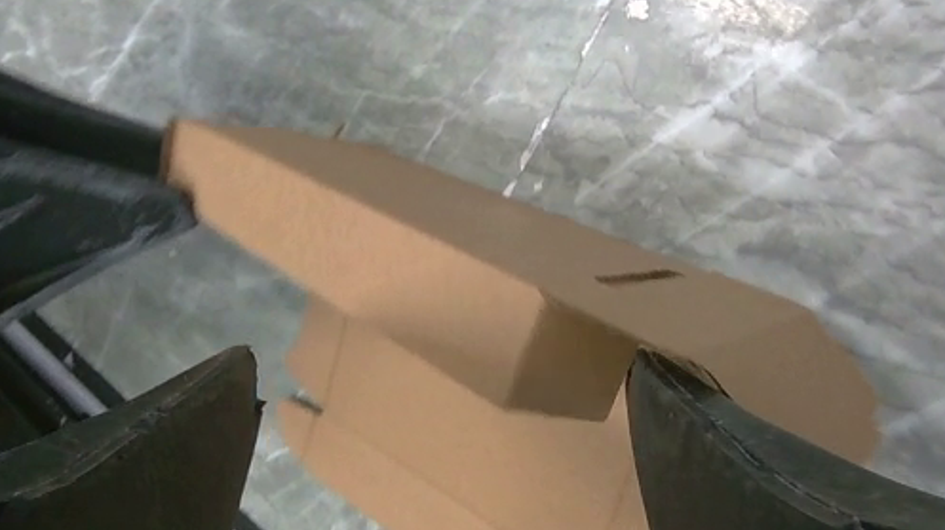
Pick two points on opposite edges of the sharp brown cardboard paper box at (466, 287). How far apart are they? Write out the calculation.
True span ≈ 20.8 cm
Endpoints: (165, 176), (875, 439)
Span in the image = √((875 − 165)² + (439 − 176)²) = 757 px
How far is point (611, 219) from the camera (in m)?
0.23
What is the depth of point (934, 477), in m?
0.20
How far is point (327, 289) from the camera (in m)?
0.18
